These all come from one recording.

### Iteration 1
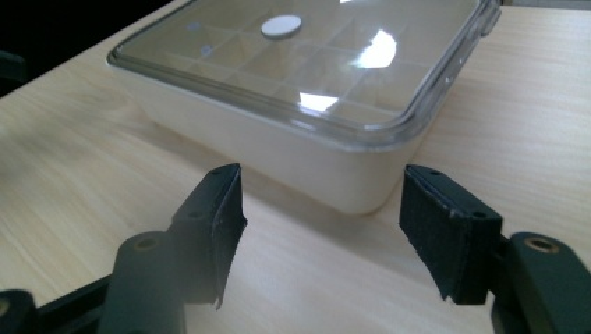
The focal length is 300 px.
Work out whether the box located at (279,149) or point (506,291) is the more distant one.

The box located at (279,149)

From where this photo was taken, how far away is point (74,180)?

302 mm

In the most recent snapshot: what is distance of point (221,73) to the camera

294 mm


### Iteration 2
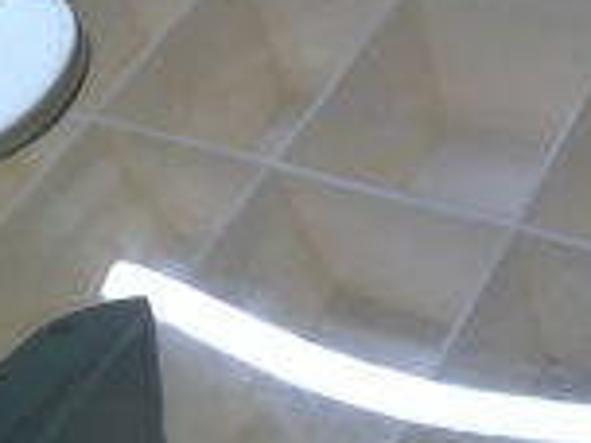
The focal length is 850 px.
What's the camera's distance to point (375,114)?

210 mm


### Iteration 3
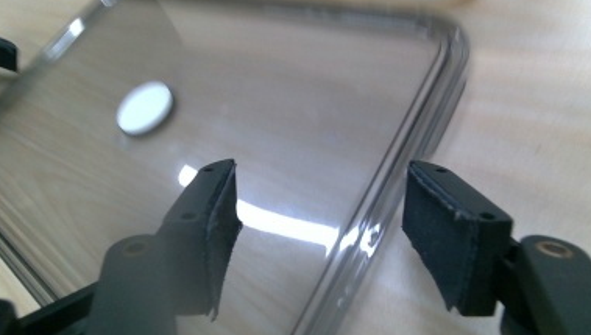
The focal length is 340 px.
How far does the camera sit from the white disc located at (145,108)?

198 mm

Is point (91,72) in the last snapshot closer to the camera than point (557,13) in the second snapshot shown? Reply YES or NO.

NO

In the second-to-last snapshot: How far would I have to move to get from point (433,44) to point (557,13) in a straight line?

36 mm

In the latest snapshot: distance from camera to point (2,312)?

52 mm

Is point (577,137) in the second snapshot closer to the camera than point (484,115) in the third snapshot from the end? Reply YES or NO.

YES

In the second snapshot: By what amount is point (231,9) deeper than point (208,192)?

33 mm

